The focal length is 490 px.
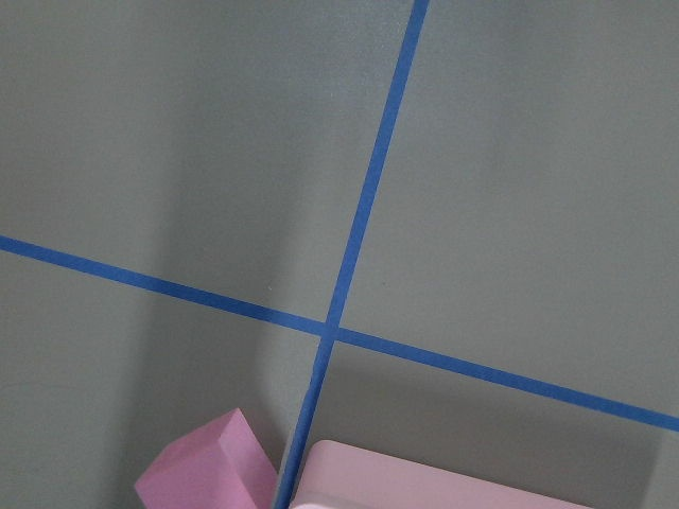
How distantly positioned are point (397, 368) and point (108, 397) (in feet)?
0.698

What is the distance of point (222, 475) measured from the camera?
0.987ft

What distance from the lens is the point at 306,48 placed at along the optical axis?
34.0 centimetres

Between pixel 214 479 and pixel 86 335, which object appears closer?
pixel 214 479

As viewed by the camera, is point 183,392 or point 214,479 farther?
point 183,392

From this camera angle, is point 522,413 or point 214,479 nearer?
point 214,479

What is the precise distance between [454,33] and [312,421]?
29.4 cm

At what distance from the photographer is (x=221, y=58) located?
1.121 ft

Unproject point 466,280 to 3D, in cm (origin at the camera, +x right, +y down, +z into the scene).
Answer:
(9.0, 2.0, 35.0)

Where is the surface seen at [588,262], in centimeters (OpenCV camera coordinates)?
(17.7, 0.7, 34.8)

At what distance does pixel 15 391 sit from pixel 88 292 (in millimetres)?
94

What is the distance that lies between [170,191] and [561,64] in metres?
0.288

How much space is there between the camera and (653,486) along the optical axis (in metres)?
0.358

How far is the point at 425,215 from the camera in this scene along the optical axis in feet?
1.139

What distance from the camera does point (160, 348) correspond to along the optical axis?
0.356 meters

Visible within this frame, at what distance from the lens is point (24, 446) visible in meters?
0.363

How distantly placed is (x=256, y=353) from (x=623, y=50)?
13.18 inches

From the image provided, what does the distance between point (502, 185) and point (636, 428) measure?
0.669 ft

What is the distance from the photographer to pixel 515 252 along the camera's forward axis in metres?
0.348

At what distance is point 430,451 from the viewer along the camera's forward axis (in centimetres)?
35.9

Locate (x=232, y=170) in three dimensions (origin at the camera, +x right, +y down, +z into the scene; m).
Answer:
(-0.076, -0.059, 0.347)
